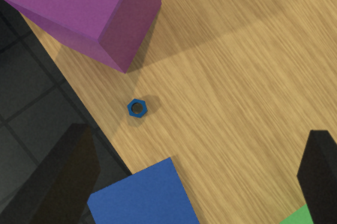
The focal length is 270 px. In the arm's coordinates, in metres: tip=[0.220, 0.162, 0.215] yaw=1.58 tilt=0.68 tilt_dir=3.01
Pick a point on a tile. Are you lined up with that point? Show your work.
Tile: at (146, 219)
Where the gripper would land if it went straight down: (183, 138)
Error right in the image ≈ -0.025 m
Error up in the image ≈ -0.058 m
Image right, in the arm's axes = (cos(yaw), sin(yaw)) = (cos(1.58), sin(1.58)) = (-0.009, 1.000)
Image up, in the arm's axes = (-sin(yaw), cos(yaw)) = (-1.000, -0.009)
Move = error right × image right + error up × image up = -0.025 × (-0.009, 1.000) + (-0.058) × (-1.000, -0.009) = (0.058, -0.024) m
New position = tip + move = (0.220, 0.162) + (0.058, -0.024) = (0.278, 0.138) m
Length of the move = √(0.058² + (-0.024)²) = 0.063 m
Lined up (within 0.02 m)? 0.063 ≥ 0.02, so no
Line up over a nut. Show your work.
Nut: at (133, 103)
Where the gripper would land if it went straight down: (183, 138)
Error right in the image ≈ -0.037 m
Error up in the image ≈ 0.024 m
Image right, in the arm's axes = (cos(yaw), sin(yaw)) = (cos(1.58), sin(1.58)) = (-0.009, 1.000)
Image up, in the arm's axes = (-sin(yaw), cos(yaw)) = (-1.000, -0.009)
Move = error right × image right + error up × image up = -0.037 × (-0.009, 1.000) + 0.024 × (-1.000, -0.009) = (-0.024, -0.037) m
New position = tip + move = (0.220, 0.162) + (-0.024, -0.037) = (0.196, 0.125) m
Length of the move = √((-0.024)² + (-0.037)²) = 0.044 m
Already lined up (within 0.02 m)? 0.044 ≥ 0.02, so no
